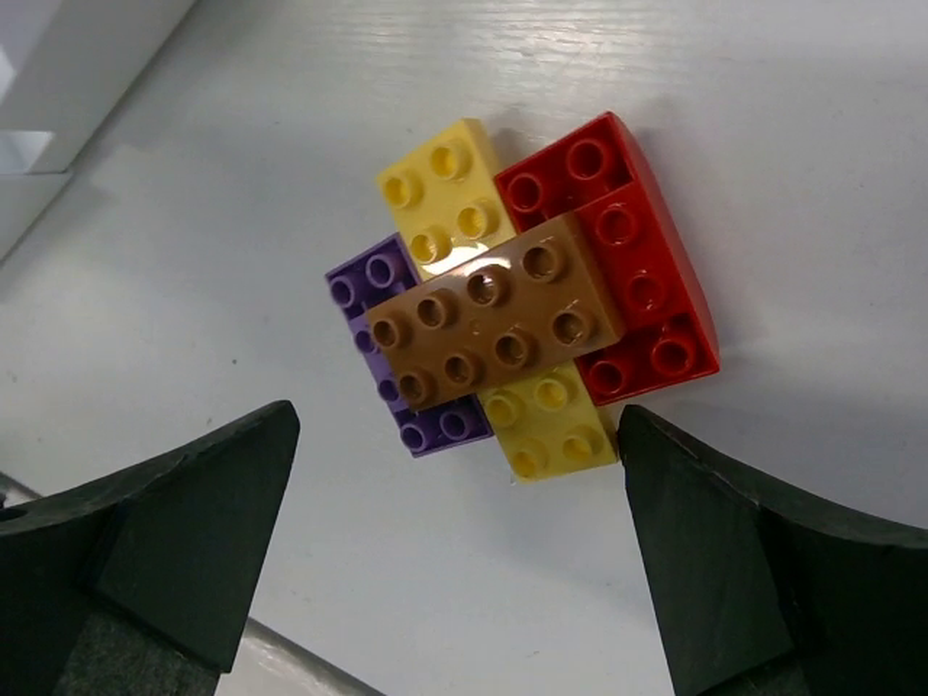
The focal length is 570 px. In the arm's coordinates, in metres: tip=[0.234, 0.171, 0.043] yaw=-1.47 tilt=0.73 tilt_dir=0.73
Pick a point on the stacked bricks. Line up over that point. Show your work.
Stacked bricks: at (493, 326)
Where the gripper would land: (462, 410)
Gap right in the image ≈ 0.012 m
Gap up in the image ≈ 0.026 m
Image right, in the arm's axes = (cos(yaw), sin(yaw)) = (cos(-1.47), sin(-1.47)) = (0.101, -0.995)
Image up, in the arm's axes = (-sin(yaw), cos(yaw)) = (0.995, 0.101)
Move = gap right × image right + gap up × image up = 0.012 × (0.101, -0.995) + 0.026 × (0.995, 0.101) = (0.027, -0.009) m
New position = tip + move = (0.234, 0.171) + (0.027, -0.009) = (0.261, 0.162) m
Distance to move = √(0.027² + (-0.009)²) = 0.028 m
Lined up to begin with (within 0.02 m)? 0.028 ≥ 0.02, so no
